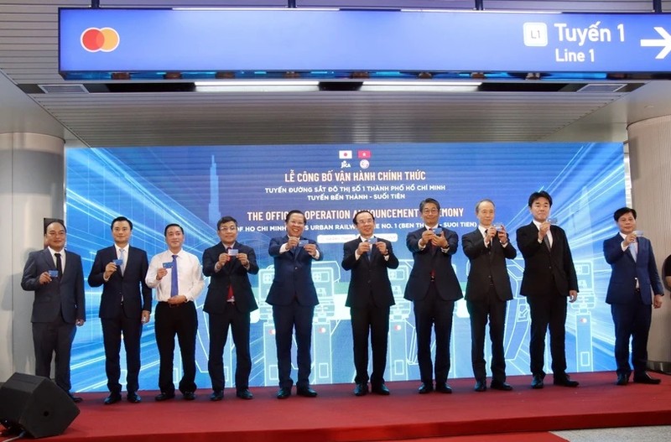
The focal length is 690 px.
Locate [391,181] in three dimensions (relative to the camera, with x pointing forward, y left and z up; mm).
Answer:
(7160, -575, 406)

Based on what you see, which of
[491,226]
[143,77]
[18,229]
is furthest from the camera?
[18,229]

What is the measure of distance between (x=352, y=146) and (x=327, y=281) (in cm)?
141

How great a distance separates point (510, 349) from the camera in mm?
7125

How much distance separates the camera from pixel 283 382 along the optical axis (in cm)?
561

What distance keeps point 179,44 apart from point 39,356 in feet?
10.5

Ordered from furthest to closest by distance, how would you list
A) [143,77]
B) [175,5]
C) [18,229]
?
[18,229] > [175,5] > [143,77]

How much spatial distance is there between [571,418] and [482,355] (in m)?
1.24

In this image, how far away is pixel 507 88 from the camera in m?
3.96

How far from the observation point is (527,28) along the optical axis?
150 inches

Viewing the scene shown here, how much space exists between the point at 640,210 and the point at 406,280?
8.31ft

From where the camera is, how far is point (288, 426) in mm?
4355

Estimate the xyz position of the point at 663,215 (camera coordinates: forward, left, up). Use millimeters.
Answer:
(7020, -3319, 59)

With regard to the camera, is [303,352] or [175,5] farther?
[303,352]

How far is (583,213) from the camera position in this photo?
7.31 meters

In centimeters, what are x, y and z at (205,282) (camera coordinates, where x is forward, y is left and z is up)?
(698, 130, -62)

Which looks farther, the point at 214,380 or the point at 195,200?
the point at 195,200

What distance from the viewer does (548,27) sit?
3803 millimetres

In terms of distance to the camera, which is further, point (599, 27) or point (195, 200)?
point (195, 200)

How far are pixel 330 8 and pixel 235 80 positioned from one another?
0.64 m

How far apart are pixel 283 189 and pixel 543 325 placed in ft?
9.47

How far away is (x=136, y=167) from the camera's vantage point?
23.0ft

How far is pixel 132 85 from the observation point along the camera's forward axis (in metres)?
3.71
